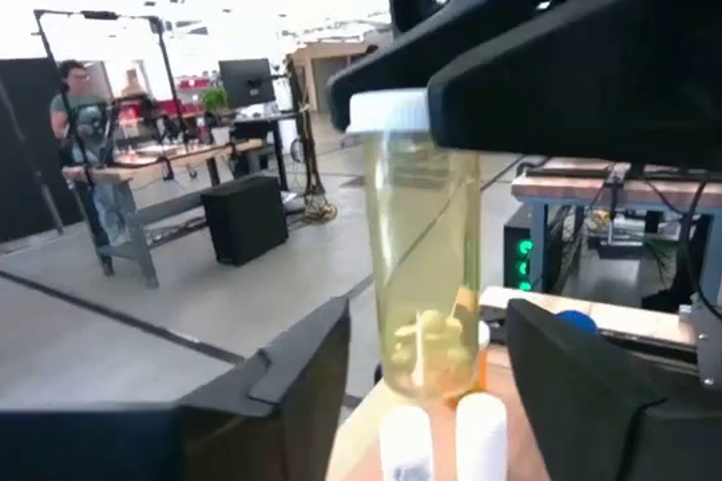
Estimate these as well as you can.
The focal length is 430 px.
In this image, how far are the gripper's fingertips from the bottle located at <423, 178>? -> 4.2cm
